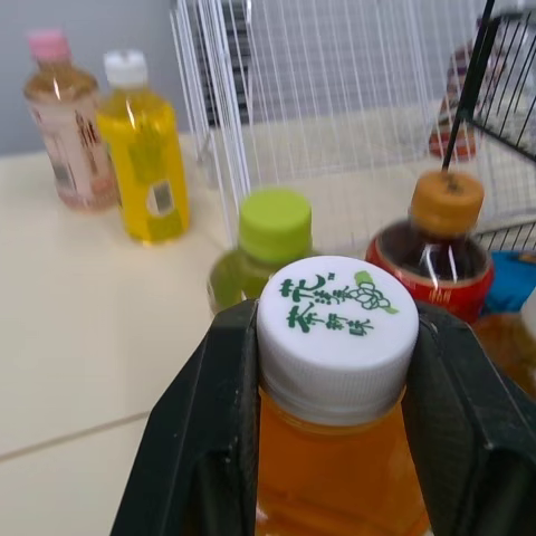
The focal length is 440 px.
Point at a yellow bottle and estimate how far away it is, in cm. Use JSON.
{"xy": [135, 120], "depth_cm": 33.5}
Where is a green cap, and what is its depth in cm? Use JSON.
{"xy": [275, 218], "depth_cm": 17.2}
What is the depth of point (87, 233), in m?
0.419
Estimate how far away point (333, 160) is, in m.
0.539
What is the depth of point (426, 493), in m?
0.074
